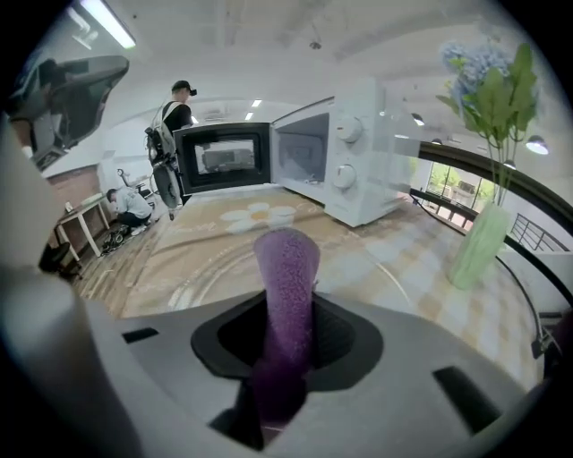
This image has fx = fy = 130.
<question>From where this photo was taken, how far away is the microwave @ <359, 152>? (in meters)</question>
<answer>0.175 m</answer>
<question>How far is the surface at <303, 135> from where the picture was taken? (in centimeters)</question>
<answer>49.1 cm</answer>
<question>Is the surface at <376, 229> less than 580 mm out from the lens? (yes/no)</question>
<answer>yes</answer>
